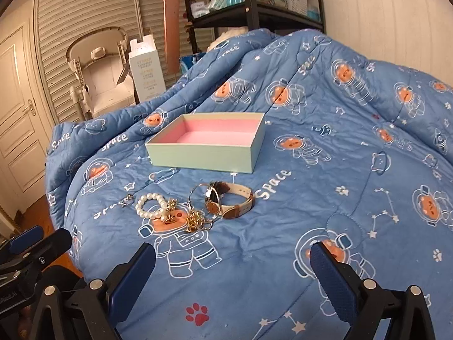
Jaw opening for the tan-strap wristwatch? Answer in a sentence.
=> My estimate is 0.061 m.
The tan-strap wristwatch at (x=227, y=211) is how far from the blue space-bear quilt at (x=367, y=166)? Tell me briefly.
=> Around 0.259 m.
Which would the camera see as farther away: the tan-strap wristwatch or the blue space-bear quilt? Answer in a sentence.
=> The blue space-bear quilt lies farther out.
